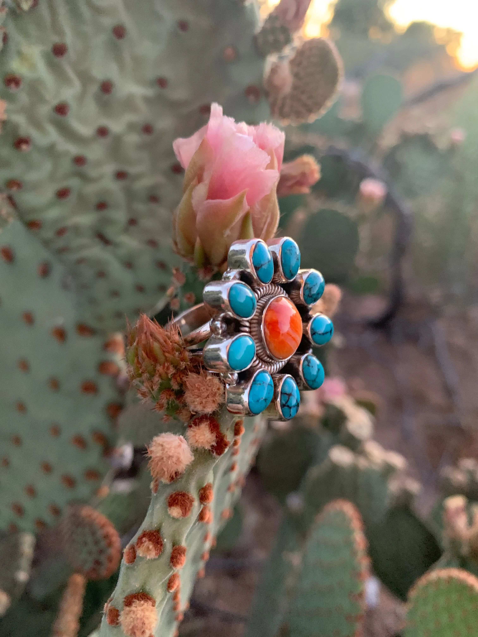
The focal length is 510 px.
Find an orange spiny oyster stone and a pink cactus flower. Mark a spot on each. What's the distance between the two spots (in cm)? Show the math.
Orange spiny oyster stone: pixel (282, 327), depth ~ 9.2 cm
Pink cactus flower: pixel (226, 186), depth ~ 9.1 cm
Offset in the image plane ~ 2.7 cm
Depth offset = 9.2 - 9.1 = 0.1 cm
Total distance = sqrt(offset in the image plane**2 + depth offset**2) = sqrt(2.7**2 + 0.1**2) = 2.7 cm
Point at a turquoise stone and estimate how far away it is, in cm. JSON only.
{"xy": [289, 398], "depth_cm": 9.4}
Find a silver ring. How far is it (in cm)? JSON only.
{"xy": [261, 327], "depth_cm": 9.1}
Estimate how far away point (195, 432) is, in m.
0.09
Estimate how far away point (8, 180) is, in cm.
12.5
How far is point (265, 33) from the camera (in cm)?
12.0
